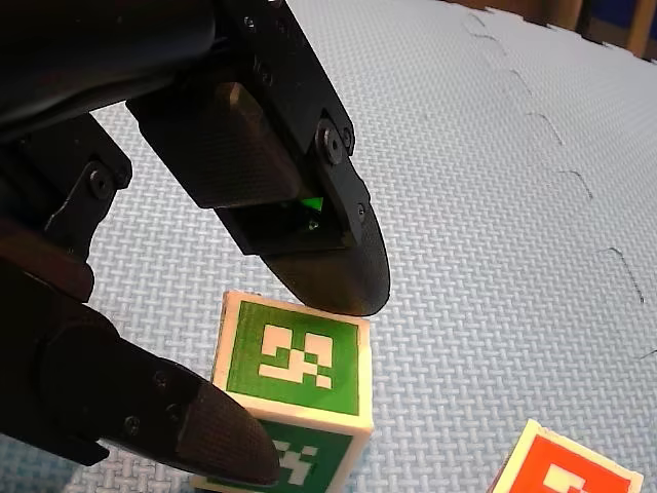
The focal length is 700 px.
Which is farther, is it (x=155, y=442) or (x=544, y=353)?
(x=544, y=353)

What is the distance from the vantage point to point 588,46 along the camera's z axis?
0.454 metres

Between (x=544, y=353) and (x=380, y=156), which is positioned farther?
(x=380, y=156)

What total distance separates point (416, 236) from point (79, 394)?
0.167m

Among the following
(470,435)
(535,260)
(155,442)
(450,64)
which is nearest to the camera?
(155,442)

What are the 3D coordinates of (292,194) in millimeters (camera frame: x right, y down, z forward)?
(0, -15, 121)

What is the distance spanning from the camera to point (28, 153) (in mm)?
112

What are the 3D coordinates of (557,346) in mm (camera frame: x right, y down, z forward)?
(85, 21, 206)

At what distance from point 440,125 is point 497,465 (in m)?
0.182

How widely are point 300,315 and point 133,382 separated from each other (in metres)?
0.056

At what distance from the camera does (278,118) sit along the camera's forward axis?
111 millimetres

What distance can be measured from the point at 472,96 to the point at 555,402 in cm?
19.9

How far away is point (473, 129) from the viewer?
1.010ft

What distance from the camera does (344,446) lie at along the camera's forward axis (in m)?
0.136

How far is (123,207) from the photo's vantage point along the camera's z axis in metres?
0.233

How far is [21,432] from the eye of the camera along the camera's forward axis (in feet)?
0.280

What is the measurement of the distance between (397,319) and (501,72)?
0.233 metres

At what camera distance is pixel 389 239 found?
236mm

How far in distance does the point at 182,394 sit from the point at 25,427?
29 millimetres

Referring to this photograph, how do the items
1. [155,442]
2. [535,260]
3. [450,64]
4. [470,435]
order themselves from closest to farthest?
1. [155,442]
2. [470,435]
3. [535,260]
4. [450,64]

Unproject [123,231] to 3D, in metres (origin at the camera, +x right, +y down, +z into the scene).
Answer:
(-0.055, -0.016, 0.224)

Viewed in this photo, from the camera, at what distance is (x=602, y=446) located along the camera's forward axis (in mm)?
178

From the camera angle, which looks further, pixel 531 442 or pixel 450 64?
pixel 450 64
